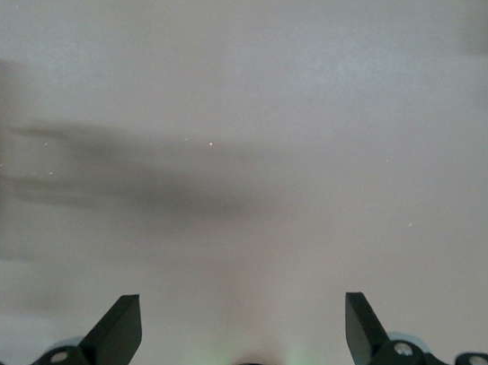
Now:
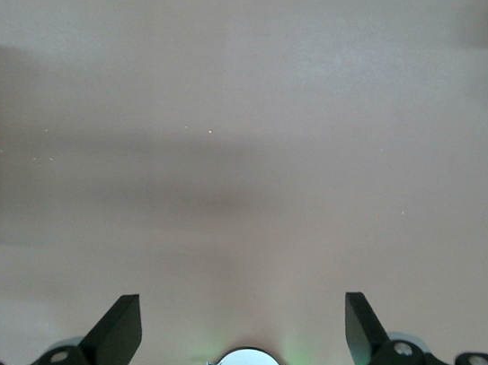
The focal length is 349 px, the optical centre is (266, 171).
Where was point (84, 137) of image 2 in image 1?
[84, 151]
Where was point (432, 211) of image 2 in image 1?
[440, 222]
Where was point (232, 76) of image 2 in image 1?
[233, 87]
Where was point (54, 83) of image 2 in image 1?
[53, 97]
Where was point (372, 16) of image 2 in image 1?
[375, 24]
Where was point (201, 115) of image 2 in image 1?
[202, 126]
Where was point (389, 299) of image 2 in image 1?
[397, 313]
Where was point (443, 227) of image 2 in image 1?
[452, 238]
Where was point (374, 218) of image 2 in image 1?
[380, 230]
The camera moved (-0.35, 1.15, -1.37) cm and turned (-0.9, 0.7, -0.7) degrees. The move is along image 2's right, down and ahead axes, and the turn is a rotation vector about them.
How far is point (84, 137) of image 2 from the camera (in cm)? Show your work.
In image 1: (84, 151)
Lens distortion: small
Without the rotation = (84, 151) rotated by (0.9, -0.7, 0.7) degrees = (79, 143)
Shift in y = 143 − 137 = 6 px, too small to triangulate
Depth by eye ≈ 65.0 cm
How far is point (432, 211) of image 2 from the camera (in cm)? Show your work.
In image 1: (440, 222)
Lens distortion: small
Without the rotation = (440, 222) rotated by (0.9, -0.7, 0.7) degrees = (434, 218)
Shift in y = 218 − 211 = 7 px, too small to triangulate
Depth by eye ≈ 65.2 cm
